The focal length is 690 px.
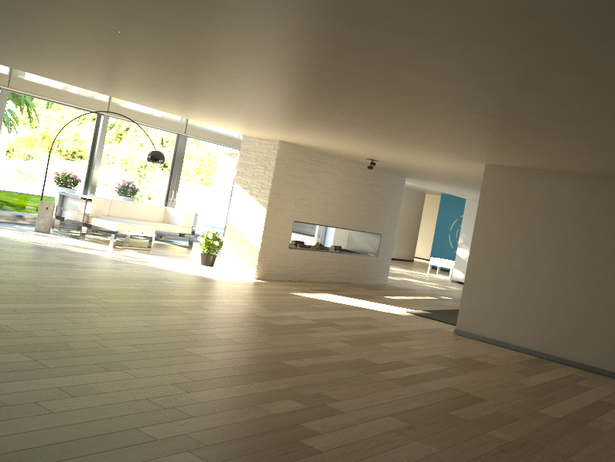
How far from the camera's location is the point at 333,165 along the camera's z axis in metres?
10.5

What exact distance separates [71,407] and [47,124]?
29.3ft

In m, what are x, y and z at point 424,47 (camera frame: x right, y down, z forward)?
(0.55, -0.87, 3.22)

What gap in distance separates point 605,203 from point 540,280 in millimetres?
1029

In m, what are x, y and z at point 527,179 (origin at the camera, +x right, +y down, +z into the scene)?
(2.39, -0.57, 7.50)

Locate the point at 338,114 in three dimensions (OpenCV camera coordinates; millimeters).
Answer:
(270, -1013, 5959)

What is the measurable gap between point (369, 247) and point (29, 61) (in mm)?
7347

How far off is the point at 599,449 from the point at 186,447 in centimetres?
260

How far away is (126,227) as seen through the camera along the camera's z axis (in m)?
10.3

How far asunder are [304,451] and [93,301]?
319 centimetres

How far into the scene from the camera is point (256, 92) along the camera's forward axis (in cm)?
550

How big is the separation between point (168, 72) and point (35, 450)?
3336mm

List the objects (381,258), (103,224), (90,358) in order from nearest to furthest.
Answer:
(90,358) < (103,224) < (381,258)

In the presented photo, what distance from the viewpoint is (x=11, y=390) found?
129 inches

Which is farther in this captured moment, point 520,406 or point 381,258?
point 381,258

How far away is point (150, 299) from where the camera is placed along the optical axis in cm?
644

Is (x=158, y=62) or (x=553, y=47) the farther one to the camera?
(x=158, y=62)

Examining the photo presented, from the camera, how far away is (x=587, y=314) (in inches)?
278

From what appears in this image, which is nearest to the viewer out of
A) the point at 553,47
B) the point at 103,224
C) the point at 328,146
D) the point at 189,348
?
the point at 553,47

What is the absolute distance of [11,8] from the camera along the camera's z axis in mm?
3928

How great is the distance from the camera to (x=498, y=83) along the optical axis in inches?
146

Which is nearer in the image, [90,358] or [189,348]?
[90,358]

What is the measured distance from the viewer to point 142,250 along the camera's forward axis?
1057 cm
